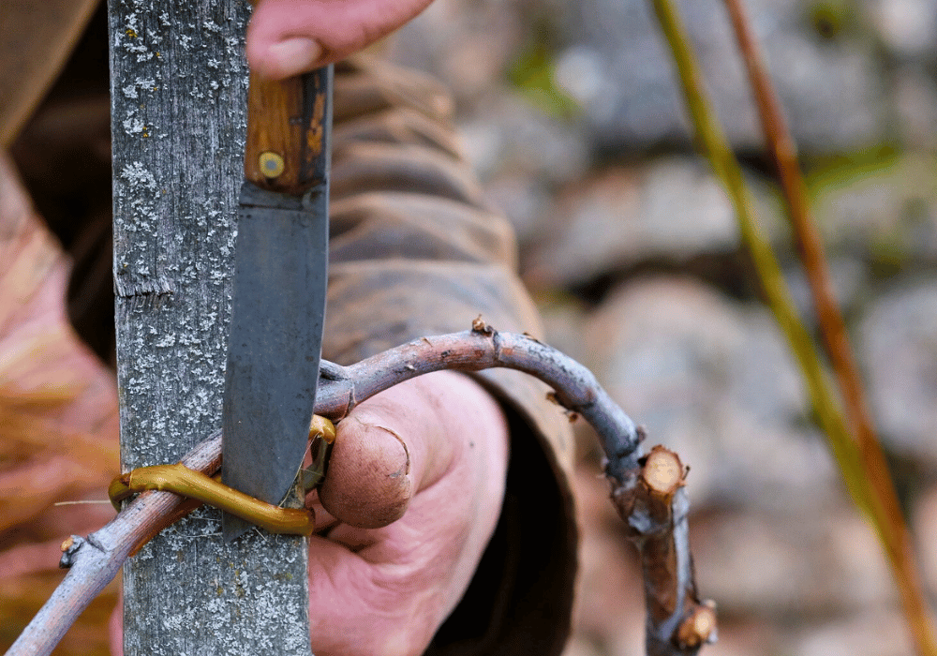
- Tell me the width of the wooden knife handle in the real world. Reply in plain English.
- My estimate is 1.8 cm.
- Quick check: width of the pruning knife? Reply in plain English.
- roughly 2.0 cm
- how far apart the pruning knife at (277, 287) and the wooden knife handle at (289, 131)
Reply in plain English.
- 3.8 cm or so.
